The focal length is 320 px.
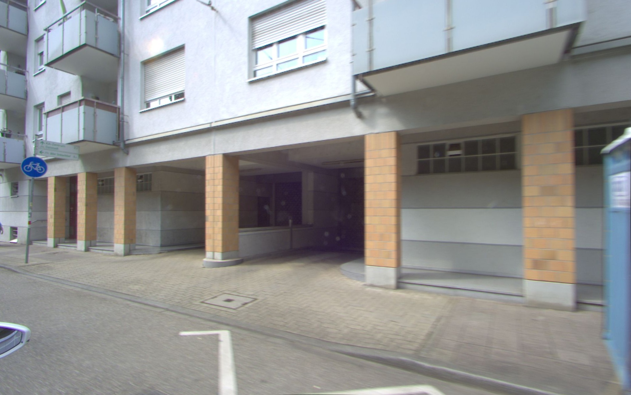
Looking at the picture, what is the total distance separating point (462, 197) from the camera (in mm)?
6539

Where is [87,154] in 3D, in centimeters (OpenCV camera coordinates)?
(-842, -175, 1191)

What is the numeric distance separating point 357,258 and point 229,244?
3.65m

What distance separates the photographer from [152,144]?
9.83 meters

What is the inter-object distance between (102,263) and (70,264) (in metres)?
0.97

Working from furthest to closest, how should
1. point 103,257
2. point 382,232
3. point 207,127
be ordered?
1. point 103,257
2. point 207,127
3. point 382,232

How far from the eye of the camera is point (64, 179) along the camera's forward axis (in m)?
13.5

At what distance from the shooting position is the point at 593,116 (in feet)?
18.0

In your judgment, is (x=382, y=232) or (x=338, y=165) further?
(x=338, y=165)

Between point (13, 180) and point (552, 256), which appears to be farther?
point (13, 180)

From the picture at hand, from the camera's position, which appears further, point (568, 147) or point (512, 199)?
point (512, 199)

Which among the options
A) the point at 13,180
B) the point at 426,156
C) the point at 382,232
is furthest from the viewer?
the point at 13,180

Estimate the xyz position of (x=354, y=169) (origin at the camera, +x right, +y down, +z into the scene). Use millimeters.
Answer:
(1587, -1367, 13445)

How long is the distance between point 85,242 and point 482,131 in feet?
43.5

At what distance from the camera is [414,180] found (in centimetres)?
704

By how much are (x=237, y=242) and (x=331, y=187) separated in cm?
568

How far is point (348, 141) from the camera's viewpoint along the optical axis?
6.73 metres

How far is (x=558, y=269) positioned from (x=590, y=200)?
1754mm

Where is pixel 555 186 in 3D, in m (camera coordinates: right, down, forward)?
(3.49, -0.23, 4.69)

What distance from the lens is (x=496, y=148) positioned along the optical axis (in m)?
6.31

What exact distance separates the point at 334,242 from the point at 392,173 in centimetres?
785

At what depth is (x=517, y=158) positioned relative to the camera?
6094mm

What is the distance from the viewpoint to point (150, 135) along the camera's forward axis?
32.4 feet
